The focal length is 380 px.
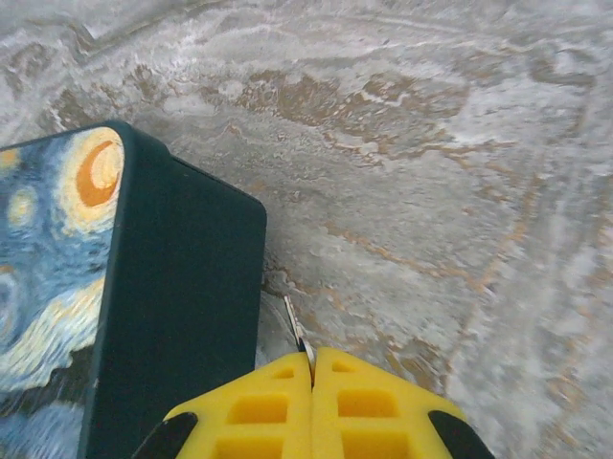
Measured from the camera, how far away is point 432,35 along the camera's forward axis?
0.609 feet

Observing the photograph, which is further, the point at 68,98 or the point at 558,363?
the point at 68,98

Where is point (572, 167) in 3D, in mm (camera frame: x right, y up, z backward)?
(109, 26, -153)

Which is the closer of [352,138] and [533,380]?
[533,380]

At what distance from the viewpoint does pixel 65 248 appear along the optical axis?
10.7cm

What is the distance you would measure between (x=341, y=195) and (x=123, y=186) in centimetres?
10.5

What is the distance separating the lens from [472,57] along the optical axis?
0.579 ft

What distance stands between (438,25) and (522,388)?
0.559 feet

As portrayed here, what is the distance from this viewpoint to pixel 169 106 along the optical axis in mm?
233

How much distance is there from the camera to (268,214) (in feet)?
0.63

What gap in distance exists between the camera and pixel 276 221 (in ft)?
0.63

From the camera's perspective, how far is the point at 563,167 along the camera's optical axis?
0.15m

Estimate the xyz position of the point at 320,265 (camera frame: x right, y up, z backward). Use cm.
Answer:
(0.6, -1.7, -17.8)

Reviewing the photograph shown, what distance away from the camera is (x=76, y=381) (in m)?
0.09

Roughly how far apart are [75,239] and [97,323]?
2.7cm

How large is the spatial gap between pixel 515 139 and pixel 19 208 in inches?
7.60

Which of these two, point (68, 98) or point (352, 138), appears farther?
point (68, 98)
